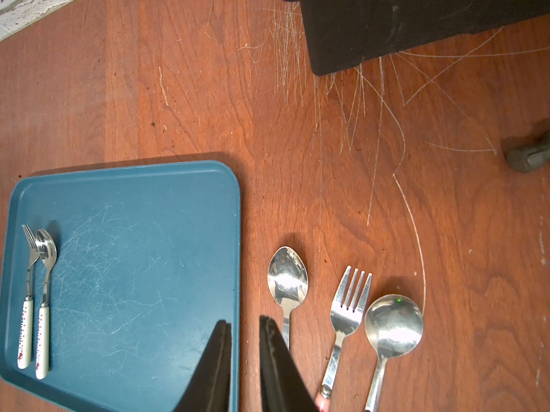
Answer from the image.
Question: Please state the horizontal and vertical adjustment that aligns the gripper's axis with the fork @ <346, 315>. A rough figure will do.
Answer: Right: 8 cm, down: 7 cm.

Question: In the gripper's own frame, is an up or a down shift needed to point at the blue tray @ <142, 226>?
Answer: Down.

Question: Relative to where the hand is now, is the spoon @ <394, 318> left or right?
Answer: Right.

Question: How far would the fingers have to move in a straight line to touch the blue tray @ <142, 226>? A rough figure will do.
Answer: ~21 cm.

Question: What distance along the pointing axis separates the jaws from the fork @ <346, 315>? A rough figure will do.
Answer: ~7 cm.

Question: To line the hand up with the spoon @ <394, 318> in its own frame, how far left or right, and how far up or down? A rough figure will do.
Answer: Right: 10 cm, down: 5 cm.

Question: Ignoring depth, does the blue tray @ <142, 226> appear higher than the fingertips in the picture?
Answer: Yes.

